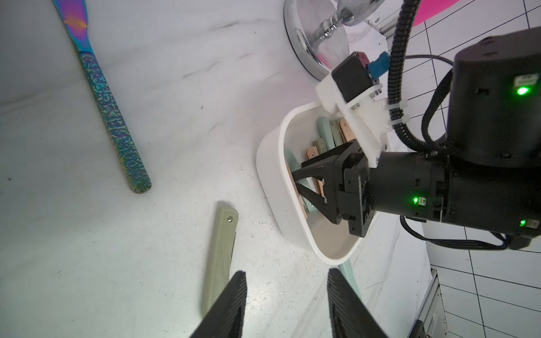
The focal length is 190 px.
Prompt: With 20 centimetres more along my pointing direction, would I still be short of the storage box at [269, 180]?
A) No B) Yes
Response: A

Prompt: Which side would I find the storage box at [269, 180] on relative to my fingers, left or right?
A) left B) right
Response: A

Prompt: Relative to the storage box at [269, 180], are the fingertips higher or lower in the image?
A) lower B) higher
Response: A

